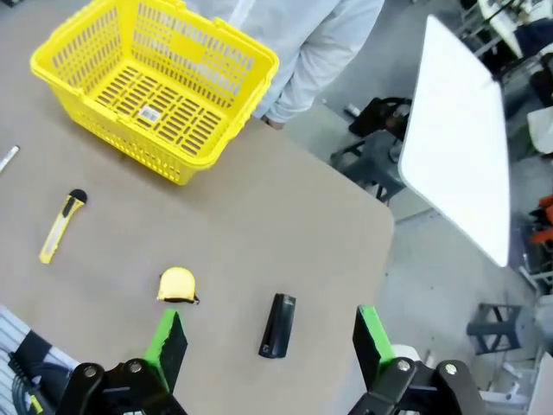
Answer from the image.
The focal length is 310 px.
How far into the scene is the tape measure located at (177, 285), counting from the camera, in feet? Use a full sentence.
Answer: Along the camera's viewing axis, the tape measure located at (177, 285) is 1.6 ft out.
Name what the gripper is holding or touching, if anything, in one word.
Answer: Nothing
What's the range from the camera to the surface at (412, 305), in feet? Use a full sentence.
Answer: The range from the camera to the surface at (412, 305) is 6.1 ft.
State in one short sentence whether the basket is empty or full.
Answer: The basket is empty.
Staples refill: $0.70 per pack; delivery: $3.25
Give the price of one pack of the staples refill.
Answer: $0.70 per pack
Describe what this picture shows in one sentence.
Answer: A gripper with green-edged fingers is above a table holding a yellow basket, a utility knife, a tape measure and a black stapler, with a person standing at the far side.
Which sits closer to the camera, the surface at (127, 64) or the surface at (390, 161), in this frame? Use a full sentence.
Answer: Of the surface at (127, 64) and the surface at (390, 161), the shallower in depth is the surface at (127, 64).
